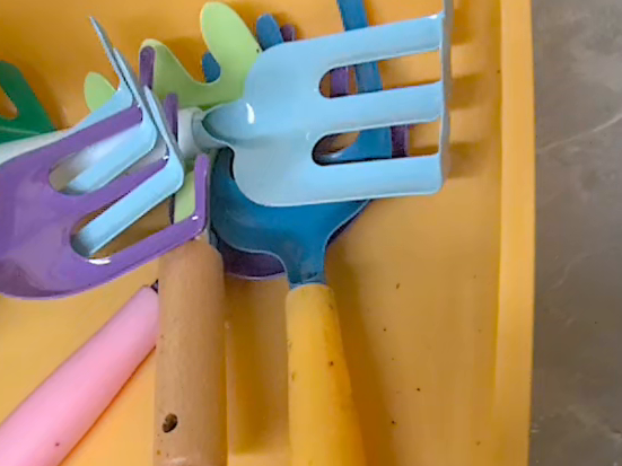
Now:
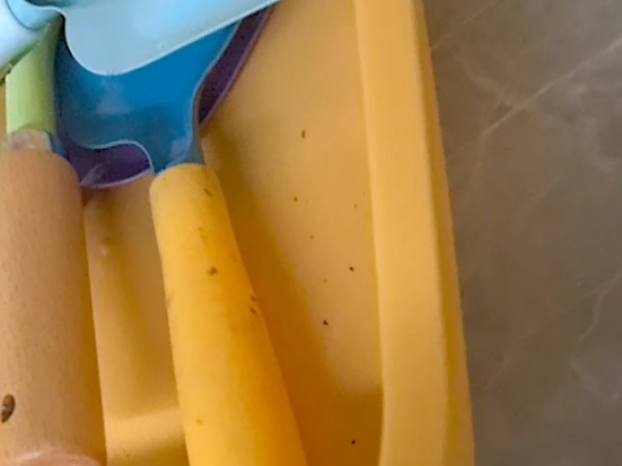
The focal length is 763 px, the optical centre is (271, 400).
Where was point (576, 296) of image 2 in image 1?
[554, 262]
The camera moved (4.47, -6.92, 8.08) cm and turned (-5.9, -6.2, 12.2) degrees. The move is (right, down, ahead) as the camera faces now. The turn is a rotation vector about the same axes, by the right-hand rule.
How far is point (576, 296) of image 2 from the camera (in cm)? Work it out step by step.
Same point in image 1: (554, 262)
Lens distortion: small, but non-square pixels can throw off triangulation
Depth by eye ≈ 15.2 cm
